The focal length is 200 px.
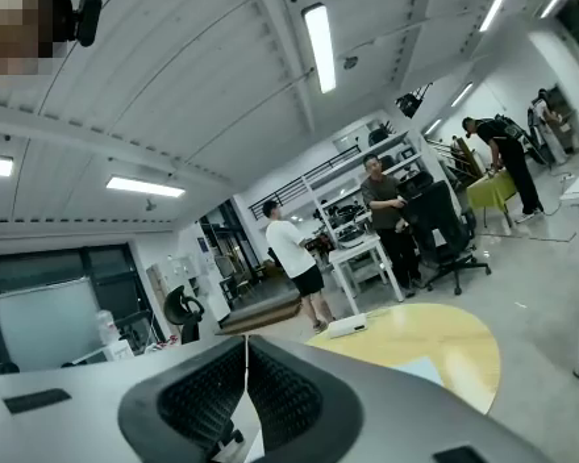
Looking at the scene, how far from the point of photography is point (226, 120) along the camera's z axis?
251.8 cm

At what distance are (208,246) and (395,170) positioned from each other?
441.4 centimetres

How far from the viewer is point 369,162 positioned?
216.7 cm

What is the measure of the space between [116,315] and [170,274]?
133.9 cm

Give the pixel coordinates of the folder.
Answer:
(427, 371)

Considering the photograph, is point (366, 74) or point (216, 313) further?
point (216, 313)

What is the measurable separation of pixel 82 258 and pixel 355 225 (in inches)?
190.94

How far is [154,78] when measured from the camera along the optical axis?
4.424 feet

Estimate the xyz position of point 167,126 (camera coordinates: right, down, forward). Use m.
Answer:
(-1.448, -1.327, 2.002)

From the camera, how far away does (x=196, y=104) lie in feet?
6.456

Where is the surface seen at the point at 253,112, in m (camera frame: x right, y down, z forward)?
(-0.475, -1.759, 2.653)

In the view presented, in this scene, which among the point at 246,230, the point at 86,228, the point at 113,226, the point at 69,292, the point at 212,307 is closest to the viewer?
the point at 69,292

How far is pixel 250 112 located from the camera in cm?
261.8

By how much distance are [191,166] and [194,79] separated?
1.588m

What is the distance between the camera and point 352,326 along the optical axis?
2.210 ft

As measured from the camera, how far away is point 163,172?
2759 millimetres

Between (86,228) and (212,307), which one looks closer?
(86,228)

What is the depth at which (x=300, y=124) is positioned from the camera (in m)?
3.575
